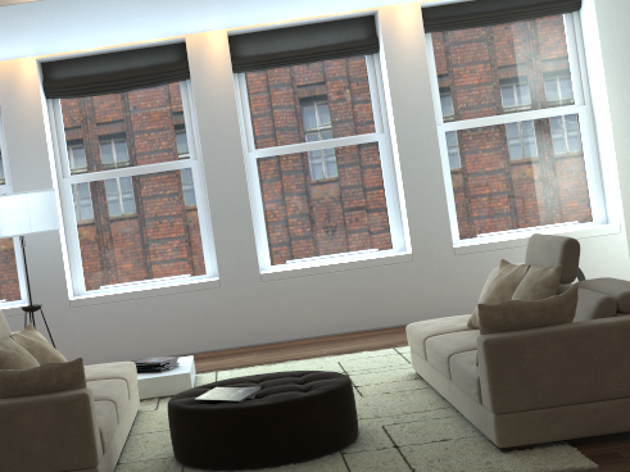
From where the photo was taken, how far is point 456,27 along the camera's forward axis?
1117cm

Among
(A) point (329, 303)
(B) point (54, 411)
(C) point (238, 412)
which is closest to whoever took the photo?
(B) point (54, 411)

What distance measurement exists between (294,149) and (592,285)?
5113mm

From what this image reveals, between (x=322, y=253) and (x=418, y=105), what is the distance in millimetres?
1696

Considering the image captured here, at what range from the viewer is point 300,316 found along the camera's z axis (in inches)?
428

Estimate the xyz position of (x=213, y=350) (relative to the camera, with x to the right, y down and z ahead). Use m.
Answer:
(-0.97, 1.09, 10.84)

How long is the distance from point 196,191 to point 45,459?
5.75 meters

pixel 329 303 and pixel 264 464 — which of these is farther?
pixel 329 303

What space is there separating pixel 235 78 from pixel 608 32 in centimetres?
346

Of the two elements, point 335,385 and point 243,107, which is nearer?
point 335,385

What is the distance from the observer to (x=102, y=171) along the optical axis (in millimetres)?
11051

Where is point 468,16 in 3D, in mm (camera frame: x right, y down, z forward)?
(1470, -2122, 11143)

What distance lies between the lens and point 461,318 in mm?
8027

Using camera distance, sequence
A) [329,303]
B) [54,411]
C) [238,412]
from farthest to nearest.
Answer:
[329,303], [238,412], [54,411]

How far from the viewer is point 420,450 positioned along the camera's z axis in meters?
5.98

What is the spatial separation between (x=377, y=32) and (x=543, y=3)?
1623mm

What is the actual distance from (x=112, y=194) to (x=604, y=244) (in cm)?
472

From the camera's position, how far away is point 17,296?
1099cm

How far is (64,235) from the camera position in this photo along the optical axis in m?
11.0

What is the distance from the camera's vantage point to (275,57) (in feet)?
36.0

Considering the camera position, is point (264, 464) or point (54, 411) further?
point (264, 464)

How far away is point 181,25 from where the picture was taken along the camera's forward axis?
9.89 meters

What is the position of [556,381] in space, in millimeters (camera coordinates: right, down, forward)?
(1165, 708, 5735)
